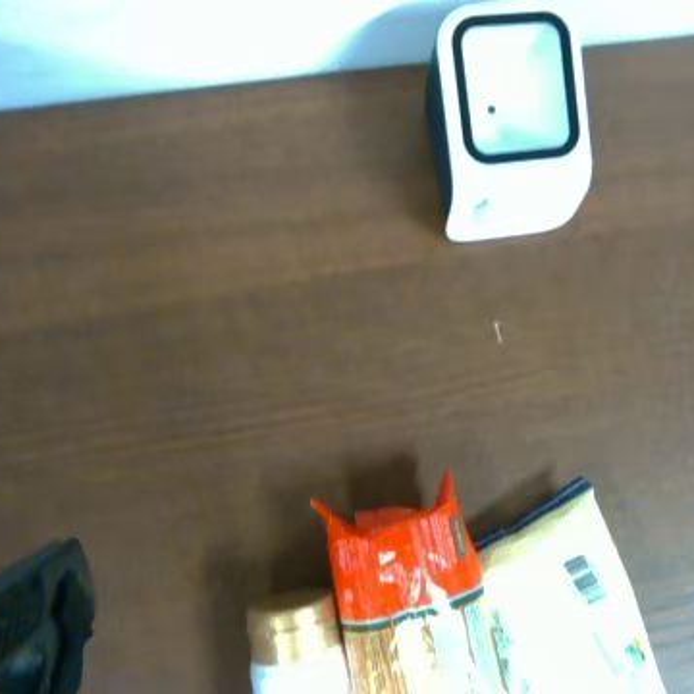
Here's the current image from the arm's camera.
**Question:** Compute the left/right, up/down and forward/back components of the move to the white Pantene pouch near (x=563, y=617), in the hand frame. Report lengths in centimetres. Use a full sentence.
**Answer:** In the end effector's own frame, reaching the white Pantene pouch near (x=563, y=617) takes a move of 8.8 cm to the right, 21.1 cm down and 17.2 cm forward.

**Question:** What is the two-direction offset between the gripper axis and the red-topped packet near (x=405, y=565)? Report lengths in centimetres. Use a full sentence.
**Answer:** The in-plane displacement from the gripper axis to the red-topped packet near (x=405, y=565) amounts to 0.1 cm to the right and 17.5 cm down.

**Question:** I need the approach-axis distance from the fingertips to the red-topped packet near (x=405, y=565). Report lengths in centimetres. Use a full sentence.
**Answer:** The remaining forward travel before the fingers are even with the red-topped packet near (x=405, y=565) is 17.5 cm.

